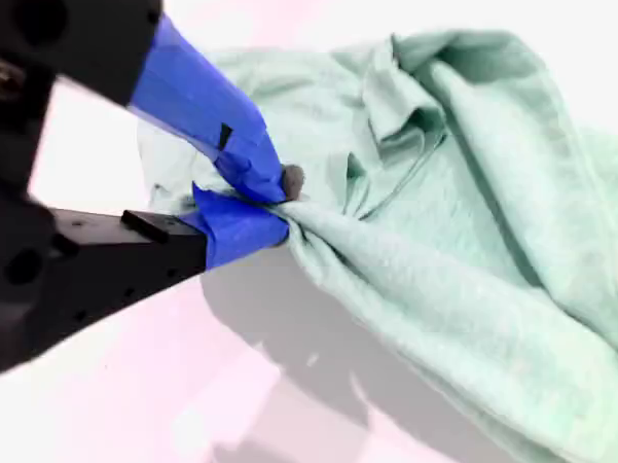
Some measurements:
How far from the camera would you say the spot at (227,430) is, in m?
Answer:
0.19
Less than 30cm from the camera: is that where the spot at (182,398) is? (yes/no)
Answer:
yes
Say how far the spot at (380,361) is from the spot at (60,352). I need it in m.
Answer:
0.20
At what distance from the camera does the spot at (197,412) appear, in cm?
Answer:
20
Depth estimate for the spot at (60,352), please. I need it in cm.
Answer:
27
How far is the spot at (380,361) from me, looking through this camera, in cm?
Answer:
17
